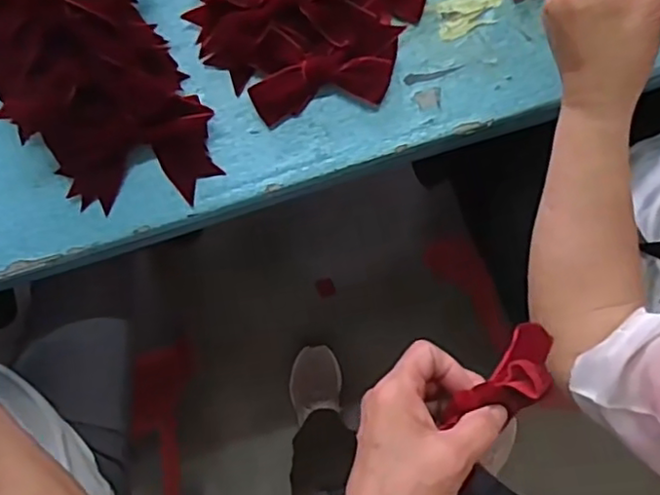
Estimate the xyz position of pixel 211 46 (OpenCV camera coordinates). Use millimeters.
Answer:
(-109, -184, 569)

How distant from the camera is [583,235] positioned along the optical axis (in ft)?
1.548

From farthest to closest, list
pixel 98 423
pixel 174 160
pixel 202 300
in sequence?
pixel 202 300, pixel 98 423, pixel 174 160

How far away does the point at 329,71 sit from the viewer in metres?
0.555

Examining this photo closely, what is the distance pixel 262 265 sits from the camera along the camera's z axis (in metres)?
1.394

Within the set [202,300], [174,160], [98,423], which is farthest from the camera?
[202,300]

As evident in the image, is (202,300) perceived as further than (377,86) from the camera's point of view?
Yes

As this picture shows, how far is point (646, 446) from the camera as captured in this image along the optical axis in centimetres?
44.5

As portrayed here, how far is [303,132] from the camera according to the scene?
0.572m

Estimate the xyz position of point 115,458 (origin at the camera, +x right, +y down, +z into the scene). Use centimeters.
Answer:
(-23.6, 23.2, 68.1)

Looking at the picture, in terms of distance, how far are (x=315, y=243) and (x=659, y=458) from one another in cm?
105.4

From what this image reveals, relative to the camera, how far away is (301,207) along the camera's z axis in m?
1.427

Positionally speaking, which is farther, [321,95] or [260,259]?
[260,259]

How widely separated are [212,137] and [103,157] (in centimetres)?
9.7

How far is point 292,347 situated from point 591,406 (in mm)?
1023

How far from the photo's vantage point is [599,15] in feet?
1.385

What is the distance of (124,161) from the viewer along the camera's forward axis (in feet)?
1.823

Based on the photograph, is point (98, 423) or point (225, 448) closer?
point (98, 423)

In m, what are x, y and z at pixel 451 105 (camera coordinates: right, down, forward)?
(0.110, -0.128, 0.579)

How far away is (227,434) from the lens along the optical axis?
1.334 metres

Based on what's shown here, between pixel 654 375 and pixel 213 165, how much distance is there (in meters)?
0.380

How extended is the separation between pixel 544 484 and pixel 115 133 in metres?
1.097

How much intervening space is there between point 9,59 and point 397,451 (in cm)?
41.6
